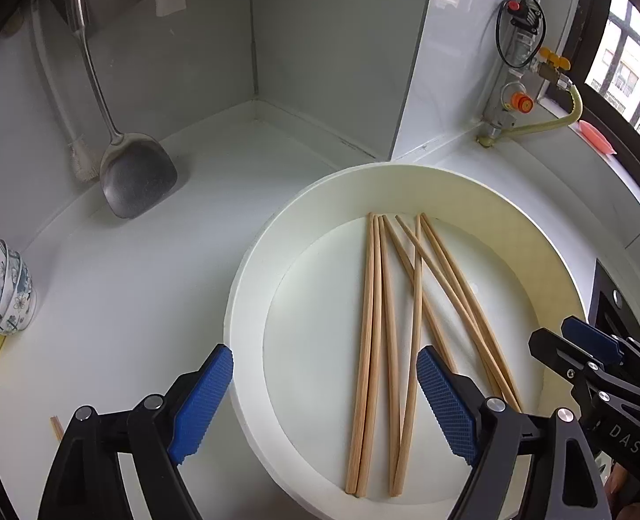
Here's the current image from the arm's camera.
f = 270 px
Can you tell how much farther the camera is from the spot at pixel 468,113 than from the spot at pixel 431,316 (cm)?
approx. 14.7 centimetres
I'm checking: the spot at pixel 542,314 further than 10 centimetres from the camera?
yes
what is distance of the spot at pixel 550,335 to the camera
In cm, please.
approx. 10.8 centimetres
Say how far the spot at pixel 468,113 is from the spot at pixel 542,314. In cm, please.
approx. 33.3 centimetres
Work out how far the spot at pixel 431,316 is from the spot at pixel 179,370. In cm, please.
approx. 21.9 centimetres
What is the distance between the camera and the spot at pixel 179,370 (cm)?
approx. 19.9 centimetres
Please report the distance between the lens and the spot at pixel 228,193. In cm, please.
approx. 31.1 centimetres
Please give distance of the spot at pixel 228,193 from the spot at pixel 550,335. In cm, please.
approx. 34.0 centimetres
